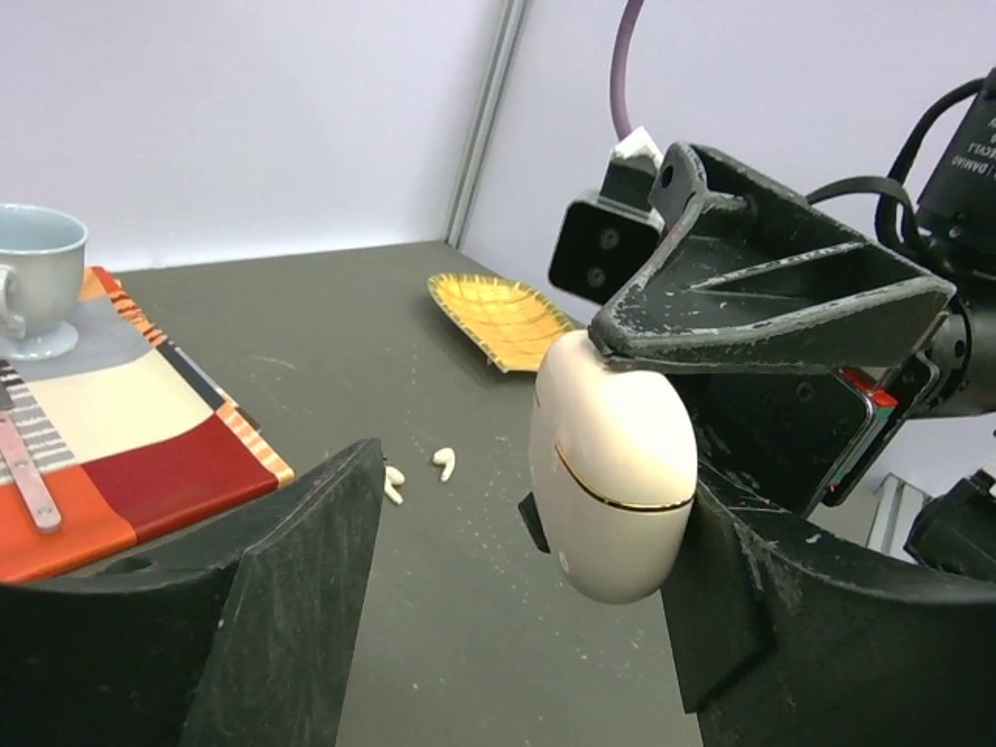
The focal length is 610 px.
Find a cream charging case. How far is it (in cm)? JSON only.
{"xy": [610, 475], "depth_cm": 10.3}
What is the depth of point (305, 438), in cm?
48.4
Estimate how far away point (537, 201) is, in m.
0.930
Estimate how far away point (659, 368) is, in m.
0.113
